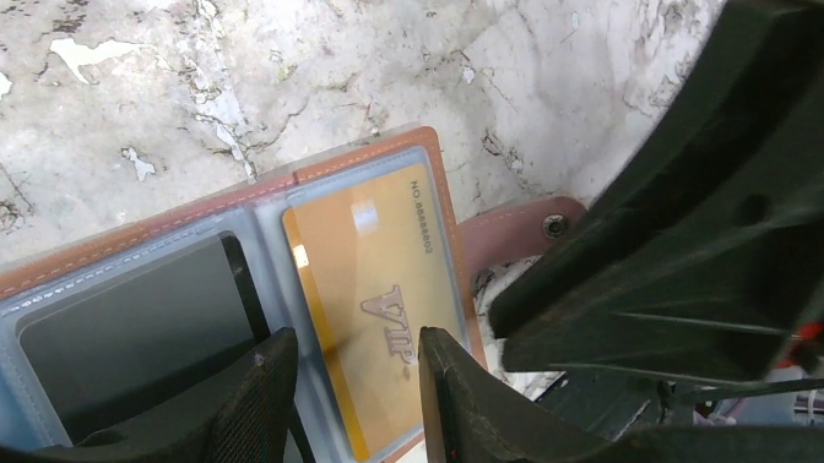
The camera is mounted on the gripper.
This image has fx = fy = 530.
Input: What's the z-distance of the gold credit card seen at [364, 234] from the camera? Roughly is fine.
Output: 6 inches
